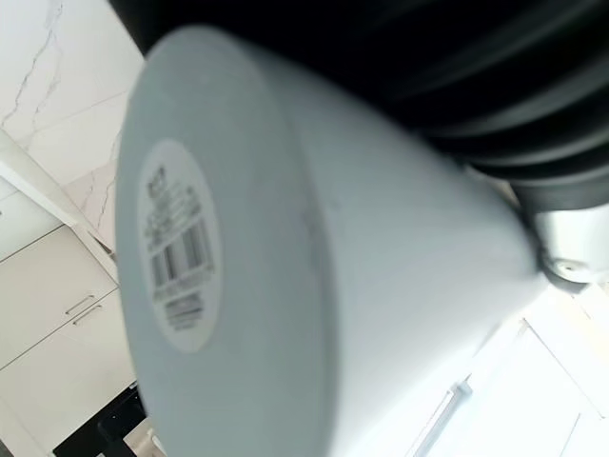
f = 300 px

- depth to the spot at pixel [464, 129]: 5.8 cm.
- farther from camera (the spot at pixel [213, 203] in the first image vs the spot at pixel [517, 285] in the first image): The spot at pixel [517, 285] in the first image.
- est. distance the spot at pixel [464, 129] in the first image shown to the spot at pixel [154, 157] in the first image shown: 6.8 cm.
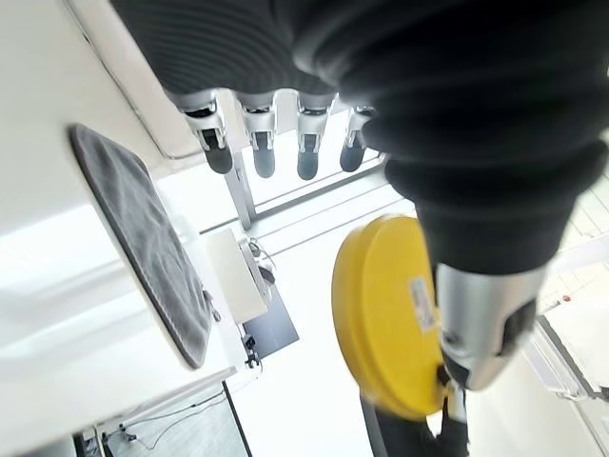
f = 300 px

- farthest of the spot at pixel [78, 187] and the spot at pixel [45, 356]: The spot at pixel [78, 187].
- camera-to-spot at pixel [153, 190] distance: 41.9 cm.
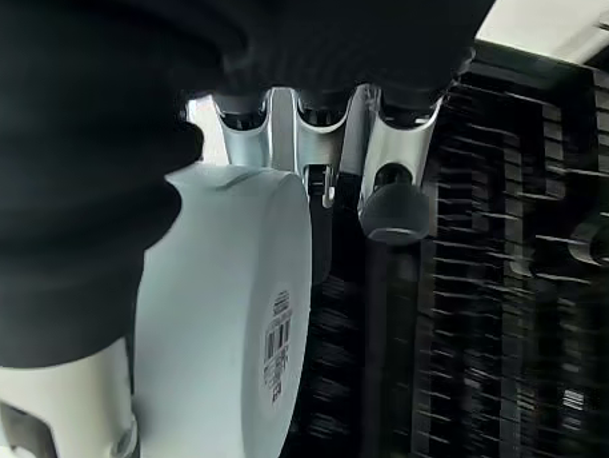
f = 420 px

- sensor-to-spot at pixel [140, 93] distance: 4.9 cm.
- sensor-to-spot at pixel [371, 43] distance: 7.1 cm.
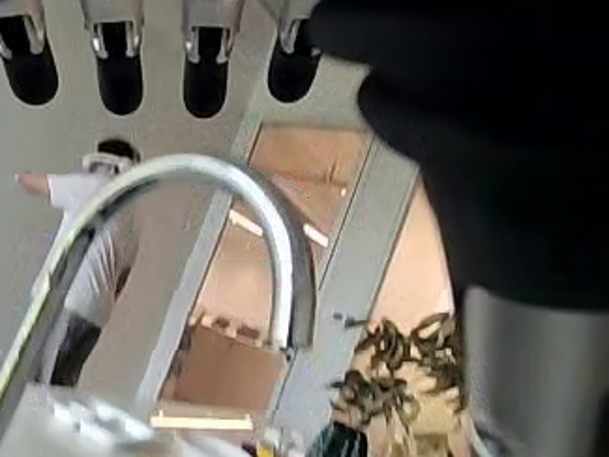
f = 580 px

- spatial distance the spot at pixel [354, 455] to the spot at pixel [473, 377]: 93.7 cm.
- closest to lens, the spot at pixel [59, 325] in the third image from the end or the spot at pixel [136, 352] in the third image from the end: The spot at pixel [59, 325] in the third image from the end.
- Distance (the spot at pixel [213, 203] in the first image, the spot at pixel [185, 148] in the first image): 1.4 cm.
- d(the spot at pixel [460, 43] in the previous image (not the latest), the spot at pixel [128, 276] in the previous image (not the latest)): 6.7 cm.
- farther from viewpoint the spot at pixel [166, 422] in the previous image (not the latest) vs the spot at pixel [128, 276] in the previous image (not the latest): The spot at pixel [166, 422] in the previous image (not the latest).
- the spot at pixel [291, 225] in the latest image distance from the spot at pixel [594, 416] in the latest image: 11.1 cm.
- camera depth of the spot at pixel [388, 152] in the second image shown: 6.6 cm.
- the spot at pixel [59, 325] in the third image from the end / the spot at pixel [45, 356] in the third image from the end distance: 2.0 cm.
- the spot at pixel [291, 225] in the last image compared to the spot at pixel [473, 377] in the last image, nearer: The spot at pixel [473, 377] in the last image.
